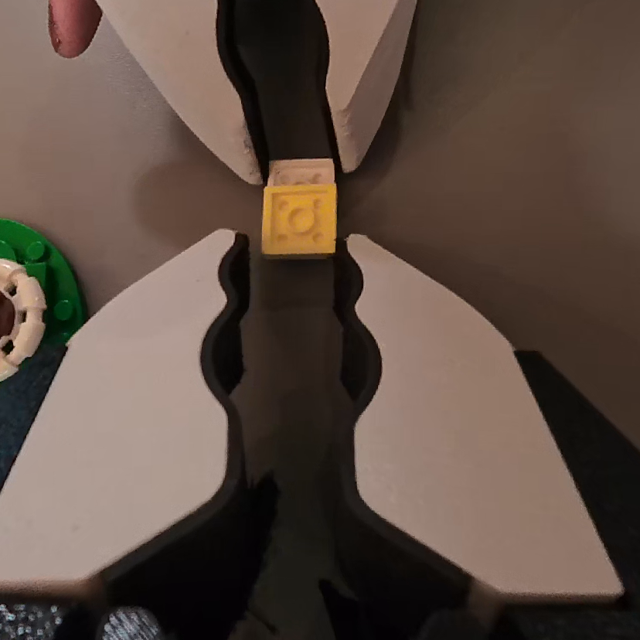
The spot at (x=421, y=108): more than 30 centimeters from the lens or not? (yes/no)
no

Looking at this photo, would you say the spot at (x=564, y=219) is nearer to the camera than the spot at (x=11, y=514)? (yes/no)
no

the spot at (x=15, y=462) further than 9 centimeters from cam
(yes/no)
no

